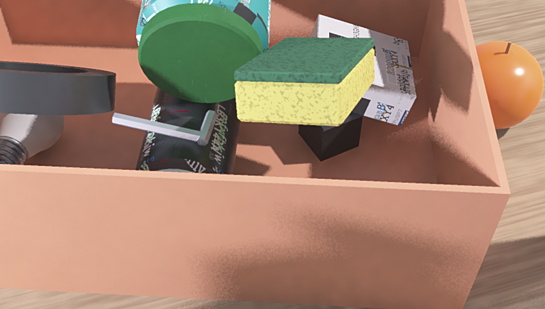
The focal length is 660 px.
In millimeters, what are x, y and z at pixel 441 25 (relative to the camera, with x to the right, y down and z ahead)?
(129, -99, 508)

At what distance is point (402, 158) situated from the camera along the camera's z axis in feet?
1.687

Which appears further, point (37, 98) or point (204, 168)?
point (204, 168)

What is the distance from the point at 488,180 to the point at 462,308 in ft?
0.332

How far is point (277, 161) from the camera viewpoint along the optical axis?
0.511 meters

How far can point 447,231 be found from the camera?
36.5 cm

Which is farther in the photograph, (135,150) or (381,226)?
(135,150)

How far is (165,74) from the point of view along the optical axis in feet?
1.423

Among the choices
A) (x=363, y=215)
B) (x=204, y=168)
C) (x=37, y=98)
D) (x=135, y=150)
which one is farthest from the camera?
(x=135, y=150)

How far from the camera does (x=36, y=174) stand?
350 mm

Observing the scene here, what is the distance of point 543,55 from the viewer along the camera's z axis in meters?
0.606

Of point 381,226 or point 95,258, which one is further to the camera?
point 95,258

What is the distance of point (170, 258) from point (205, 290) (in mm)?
39

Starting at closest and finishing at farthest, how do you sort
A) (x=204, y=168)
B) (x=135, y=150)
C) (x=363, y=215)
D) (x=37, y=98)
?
(x=363, y=215) → (x=37, y=98) → (x=204, y=168) → (x=135, y=150)

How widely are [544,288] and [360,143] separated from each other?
0.558 feet

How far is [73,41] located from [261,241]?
326 mm

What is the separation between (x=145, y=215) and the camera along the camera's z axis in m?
0.370

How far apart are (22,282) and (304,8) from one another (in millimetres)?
313

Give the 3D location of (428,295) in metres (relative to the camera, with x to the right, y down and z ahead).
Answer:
(0.097, 0.088, 0.414)

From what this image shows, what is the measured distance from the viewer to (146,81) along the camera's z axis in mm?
575

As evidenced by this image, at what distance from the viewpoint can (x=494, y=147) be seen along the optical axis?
36.1cm

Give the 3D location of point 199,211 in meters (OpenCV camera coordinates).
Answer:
(-0.040, 0.031, 0.365)

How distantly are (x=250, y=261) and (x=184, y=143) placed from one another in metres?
0.090
